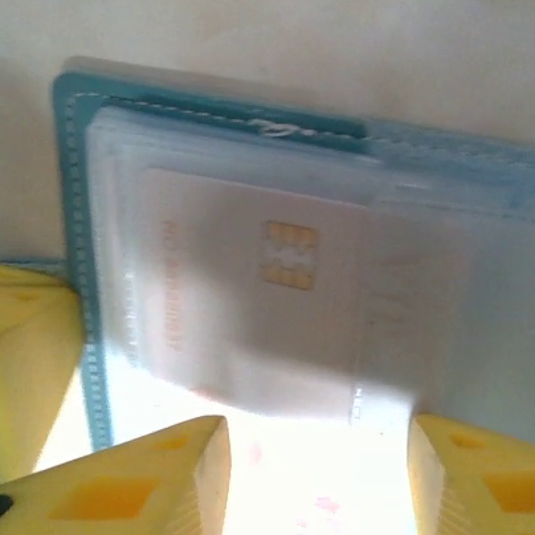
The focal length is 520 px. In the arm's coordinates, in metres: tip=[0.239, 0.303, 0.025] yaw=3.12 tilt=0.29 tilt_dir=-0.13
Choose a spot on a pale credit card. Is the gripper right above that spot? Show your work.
Pale credit card: pixel (277, 303)
Where the gripper would land: (326, 422)
Error right in the image ~ -0.009 m
Error up in the image ~ 0.024 m
Image right, in the arm's axes = (cos(yaw), sin(yaw)) = (cos(3.12), sin(3.12)) = (-1.000, 0.022)
Image up, in the arm's axes = (-sin(yaw), cos(yaw)) = (-0.022, -1.000)
Move = error right * image right + error up * image up = -0.009 * (-1.000, 0.022) + 0.024 * (-0.022, -1.000) = (0.008, -0.024) m
New position = tip + move = (0.239, 0.303) + (0.008, -0.024) = (0.247, 0.279) m
Length of the move = sqrt(0.008**2 + (-0.024)**2) = 0.025 m
Lined up (within 0.02 m)? 0.025 >= 0.02, so no
